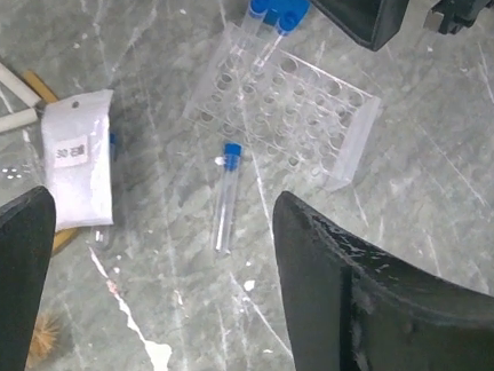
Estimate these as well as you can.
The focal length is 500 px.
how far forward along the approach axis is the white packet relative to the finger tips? 14.8 cm ahead.
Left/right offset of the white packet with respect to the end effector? About 7.2 cm to the left, I think.
